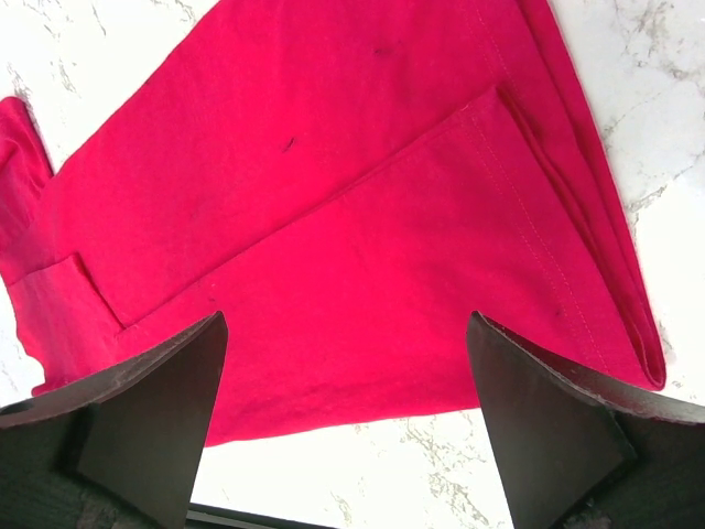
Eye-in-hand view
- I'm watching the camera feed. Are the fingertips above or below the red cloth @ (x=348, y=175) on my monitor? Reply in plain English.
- The fingertips appear below the red cloth @ (x=348, y=175) in the photo.
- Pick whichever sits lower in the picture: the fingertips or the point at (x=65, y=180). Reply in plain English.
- In the picture, the fingertips appear lower than the point at (x=65, y=180).
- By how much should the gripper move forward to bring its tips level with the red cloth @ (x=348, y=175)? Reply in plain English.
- In the gripper's forward direction, the gap from the tips to the red cloth @ (x=348, y=175) measures 0.123 metres.
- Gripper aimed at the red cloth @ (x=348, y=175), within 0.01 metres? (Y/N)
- N.
